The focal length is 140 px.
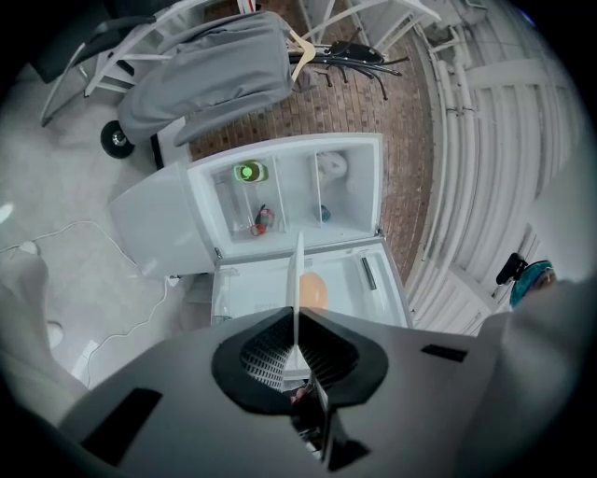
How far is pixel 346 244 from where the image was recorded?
0.596m

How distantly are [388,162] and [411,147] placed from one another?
28.6 centimetres

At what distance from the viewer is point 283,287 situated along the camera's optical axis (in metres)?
0.508

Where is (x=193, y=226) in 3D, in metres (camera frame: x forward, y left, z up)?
(0.487, 0.402, 0.048)

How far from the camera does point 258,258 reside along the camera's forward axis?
0.572 metres

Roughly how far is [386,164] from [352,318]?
122.8 centimetres

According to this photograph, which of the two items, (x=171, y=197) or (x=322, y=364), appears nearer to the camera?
(x=322, y=364)

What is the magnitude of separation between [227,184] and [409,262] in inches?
72.05

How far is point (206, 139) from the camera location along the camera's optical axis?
662mm

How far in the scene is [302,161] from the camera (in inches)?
32.96

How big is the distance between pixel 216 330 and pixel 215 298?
0.535 meters

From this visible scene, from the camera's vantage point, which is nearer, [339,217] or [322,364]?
[322,364]

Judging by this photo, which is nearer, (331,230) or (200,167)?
(200,167)

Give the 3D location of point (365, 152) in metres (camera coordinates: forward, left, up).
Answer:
(0.556, -0.325, 0.399)

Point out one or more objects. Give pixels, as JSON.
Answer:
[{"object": "plate", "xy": [298, 266]}, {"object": "egg", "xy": [314, 290]}]

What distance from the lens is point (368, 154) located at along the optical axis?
1.774 ft

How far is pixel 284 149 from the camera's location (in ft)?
1.541

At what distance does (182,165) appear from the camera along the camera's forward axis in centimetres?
40.9
